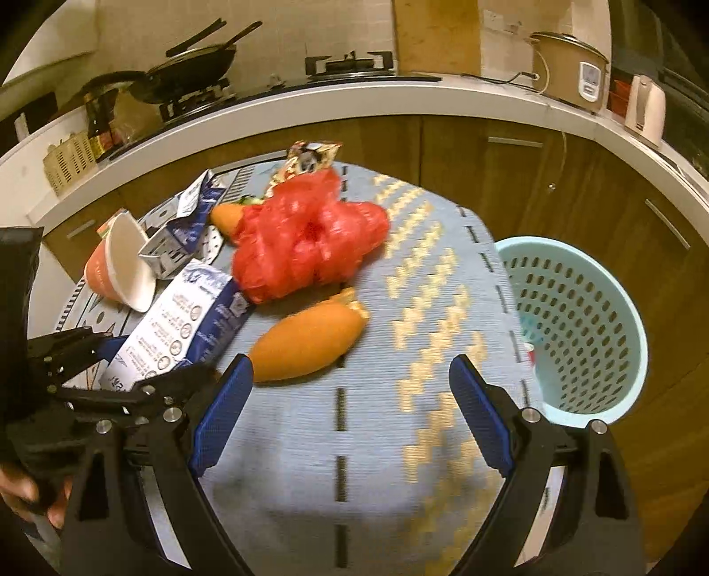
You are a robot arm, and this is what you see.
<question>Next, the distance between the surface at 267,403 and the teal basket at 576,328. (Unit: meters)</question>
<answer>Roughly 0.445m.</answer>
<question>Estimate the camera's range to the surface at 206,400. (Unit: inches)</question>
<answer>The camera is 3.0in from the surface at 206,400.</answer>
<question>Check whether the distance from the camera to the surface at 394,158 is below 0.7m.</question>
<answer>yes</answer>
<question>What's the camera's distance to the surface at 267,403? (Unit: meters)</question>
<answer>Maybe 0.150m.</answer>
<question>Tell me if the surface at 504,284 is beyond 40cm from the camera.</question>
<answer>no</answer>
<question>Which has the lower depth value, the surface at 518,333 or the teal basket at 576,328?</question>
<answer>It's the surface at 518,333.</answer>
